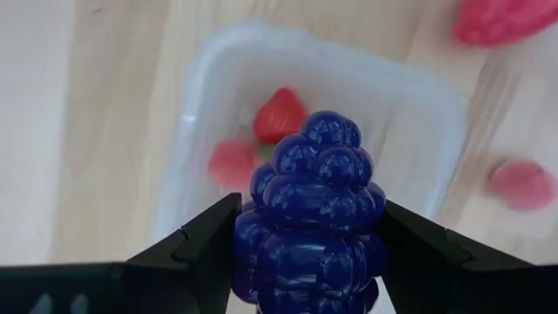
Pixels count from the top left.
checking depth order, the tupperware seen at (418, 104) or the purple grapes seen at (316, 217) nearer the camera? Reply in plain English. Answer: The purple grapes is nearer.
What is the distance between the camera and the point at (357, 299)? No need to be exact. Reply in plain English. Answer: Depth: 8 cm.
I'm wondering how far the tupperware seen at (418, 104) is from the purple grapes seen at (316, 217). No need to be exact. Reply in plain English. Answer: Looks like 13 cm.
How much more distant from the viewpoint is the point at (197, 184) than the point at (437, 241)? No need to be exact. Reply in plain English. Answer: It's 11 cm farther away.
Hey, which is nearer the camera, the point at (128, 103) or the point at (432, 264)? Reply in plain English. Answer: Should be the point at (432, 264).
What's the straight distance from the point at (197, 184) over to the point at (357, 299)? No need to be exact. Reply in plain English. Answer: Close to 12 cm.
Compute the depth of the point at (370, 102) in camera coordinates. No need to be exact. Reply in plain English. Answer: The point at (370, 102) sits about 17 cm away.
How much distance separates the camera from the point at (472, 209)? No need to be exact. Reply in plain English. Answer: Close to 19 cm.
